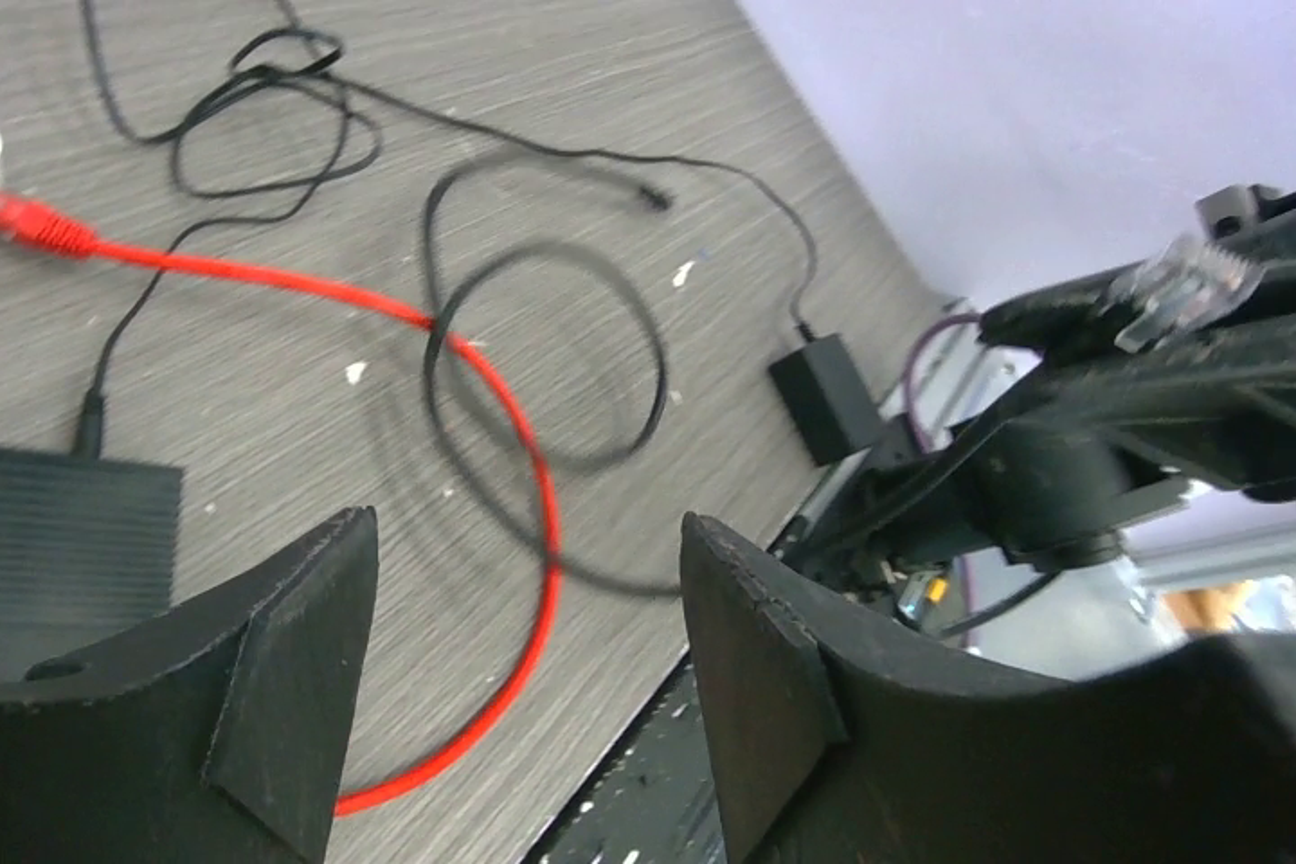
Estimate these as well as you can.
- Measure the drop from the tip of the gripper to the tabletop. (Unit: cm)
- 15.7 centimeters
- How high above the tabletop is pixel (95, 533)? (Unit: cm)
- 2.7 centimeters
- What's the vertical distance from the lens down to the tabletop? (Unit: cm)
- 27.9 centimeters
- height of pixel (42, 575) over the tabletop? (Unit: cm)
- 2.6 centimeters
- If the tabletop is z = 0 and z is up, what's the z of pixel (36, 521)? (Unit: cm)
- 2.7 centimeters
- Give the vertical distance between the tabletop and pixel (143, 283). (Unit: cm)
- 0.0 centimeters
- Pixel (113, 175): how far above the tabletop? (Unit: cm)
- 0.0 centimeters
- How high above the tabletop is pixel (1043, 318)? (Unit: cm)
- 22.9 centimeters
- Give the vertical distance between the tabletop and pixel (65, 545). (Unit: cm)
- 2.7 centimeters
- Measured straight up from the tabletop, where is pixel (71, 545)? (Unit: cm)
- 2.7 centimeters
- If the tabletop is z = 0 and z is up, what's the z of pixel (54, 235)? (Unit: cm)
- 2.0 centimeters
